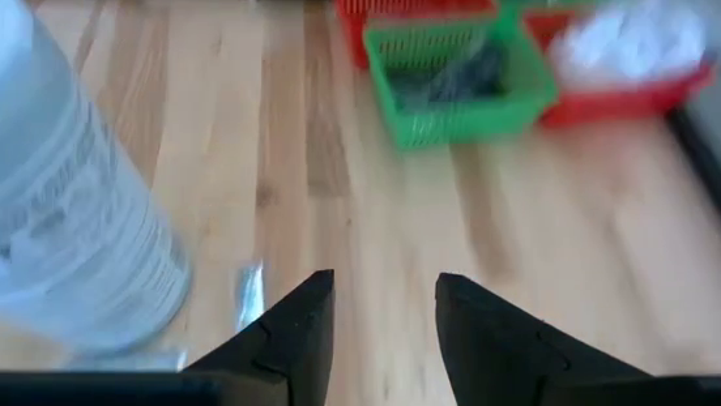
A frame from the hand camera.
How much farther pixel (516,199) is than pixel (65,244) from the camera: 201 millimeters.
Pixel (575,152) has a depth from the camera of 411 millimeters.
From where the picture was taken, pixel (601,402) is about 47 millimeters away.
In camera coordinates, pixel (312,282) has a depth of 95 millimeters.
